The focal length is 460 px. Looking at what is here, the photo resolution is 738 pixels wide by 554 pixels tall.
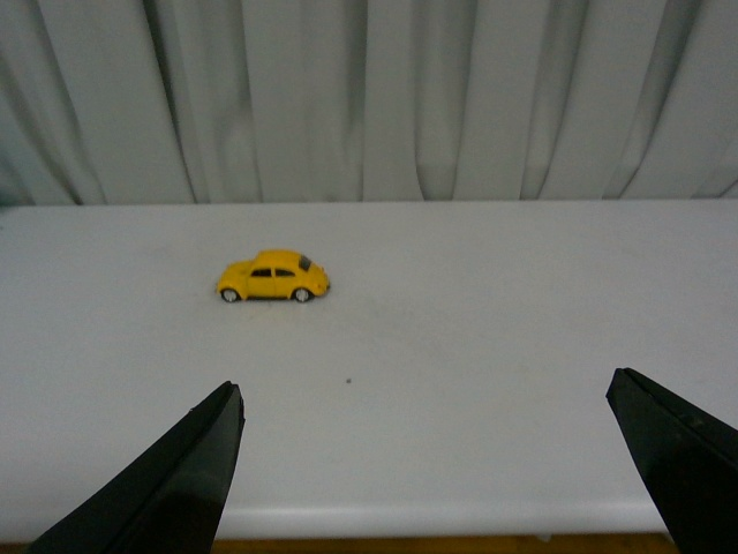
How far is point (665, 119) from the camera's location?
24.25 inches

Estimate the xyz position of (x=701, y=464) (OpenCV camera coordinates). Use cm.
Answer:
(5.4, 3.0, 7.4)

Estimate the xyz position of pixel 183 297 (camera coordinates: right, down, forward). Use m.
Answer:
(-0.225, 0.018, 0.556)

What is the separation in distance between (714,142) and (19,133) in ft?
3.116

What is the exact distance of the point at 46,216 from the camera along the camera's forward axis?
0.723 m

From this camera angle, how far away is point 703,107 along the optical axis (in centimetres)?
60.1

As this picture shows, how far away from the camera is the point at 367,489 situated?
346 millimetres

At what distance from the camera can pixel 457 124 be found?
627 millimetres

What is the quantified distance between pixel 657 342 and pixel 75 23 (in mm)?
744

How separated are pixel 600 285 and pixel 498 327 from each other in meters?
0.170

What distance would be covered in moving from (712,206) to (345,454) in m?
0.689

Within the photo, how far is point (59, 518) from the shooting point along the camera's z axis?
0.334 meters

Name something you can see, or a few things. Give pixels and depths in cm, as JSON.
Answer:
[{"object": "beetle toy", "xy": [273, 277], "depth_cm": 48.2}]

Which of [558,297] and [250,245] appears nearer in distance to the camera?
[558,297]

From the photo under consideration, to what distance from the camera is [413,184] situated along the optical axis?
2.190ft

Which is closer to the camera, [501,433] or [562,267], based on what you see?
[501,433]

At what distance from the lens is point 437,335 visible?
0.485m

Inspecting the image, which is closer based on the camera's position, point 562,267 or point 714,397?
point 714,397
